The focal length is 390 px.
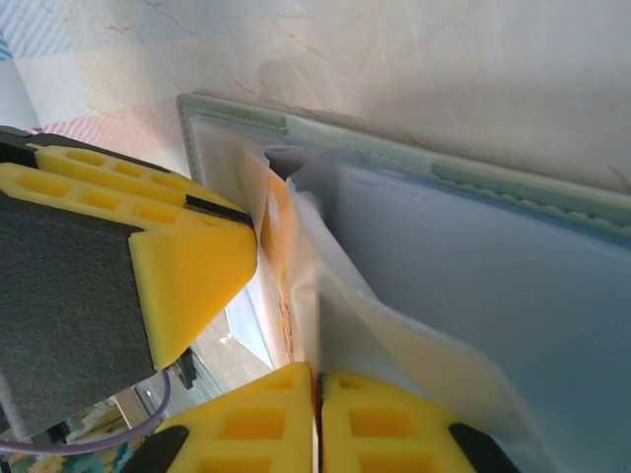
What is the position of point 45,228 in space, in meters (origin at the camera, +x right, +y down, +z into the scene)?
(-0.050, -0.002, 0.073)

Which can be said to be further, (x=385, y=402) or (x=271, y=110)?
(x=271, y=110)

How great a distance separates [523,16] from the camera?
0.165ft

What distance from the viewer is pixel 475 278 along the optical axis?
0.069m

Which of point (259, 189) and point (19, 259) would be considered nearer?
point (19, 259)

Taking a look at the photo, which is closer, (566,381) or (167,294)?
(566,381)

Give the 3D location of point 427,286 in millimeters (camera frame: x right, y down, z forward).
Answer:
(23, 10, 78)

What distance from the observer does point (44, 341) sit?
0.081 meters

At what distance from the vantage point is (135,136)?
0.644 ft

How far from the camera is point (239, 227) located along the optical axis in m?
0.104

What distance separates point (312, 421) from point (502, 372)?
0.036m

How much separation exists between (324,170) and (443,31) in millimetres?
36

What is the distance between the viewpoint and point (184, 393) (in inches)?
15.98

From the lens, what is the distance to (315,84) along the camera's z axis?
84 millimetres

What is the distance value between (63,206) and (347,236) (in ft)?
0.200

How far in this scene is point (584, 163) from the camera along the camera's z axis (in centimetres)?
5.2

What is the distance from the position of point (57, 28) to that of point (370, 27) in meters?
0.241
